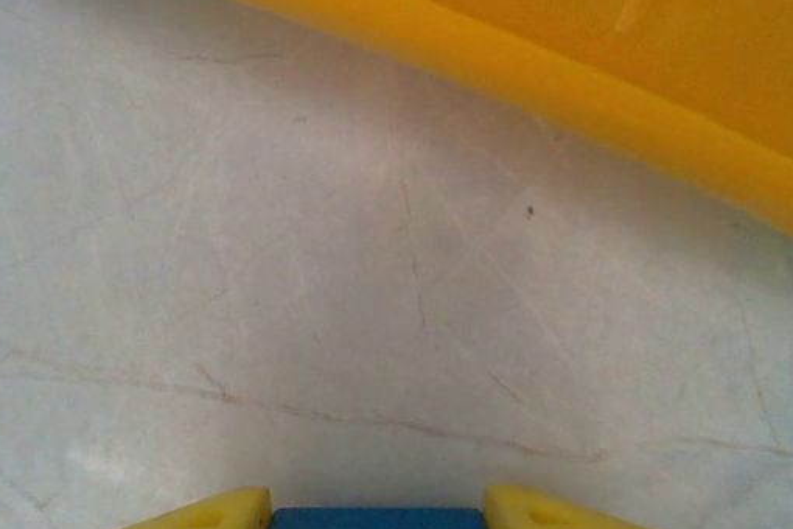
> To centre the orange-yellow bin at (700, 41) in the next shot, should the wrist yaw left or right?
Right.
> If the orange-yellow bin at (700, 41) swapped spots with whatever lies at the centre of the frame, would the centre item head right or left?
Right.
